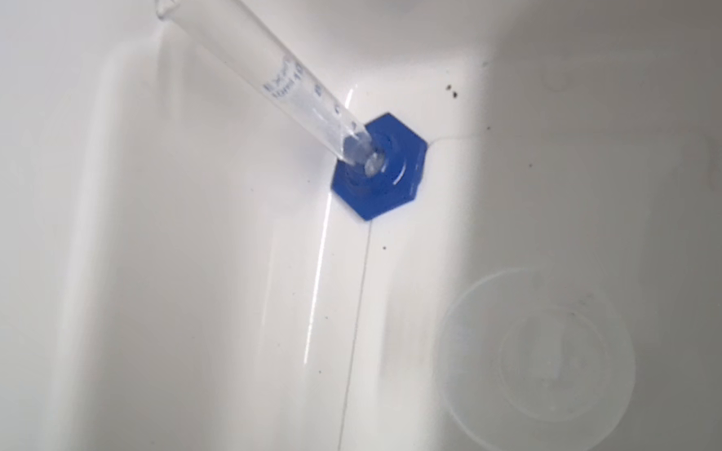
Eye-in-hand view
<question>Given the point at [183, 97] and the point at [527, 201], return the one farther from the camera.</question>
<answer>The point at [527, 201].</answer>
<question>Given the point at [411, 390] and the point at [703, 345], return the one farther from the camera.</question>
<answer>The point at [411, 390].</answer>
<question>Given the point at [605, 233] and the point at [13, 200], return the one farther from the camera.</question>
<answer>The point at [605, 233].</answer>
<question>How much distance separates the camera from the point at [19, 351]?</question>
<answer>13.6 cm.</answer>
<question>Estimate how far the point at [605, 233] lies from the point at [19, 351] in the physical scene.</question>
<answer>19.3 cm.</answer>
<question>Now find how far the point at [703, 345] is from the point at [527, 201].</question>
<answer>7.2 cm.</answer>
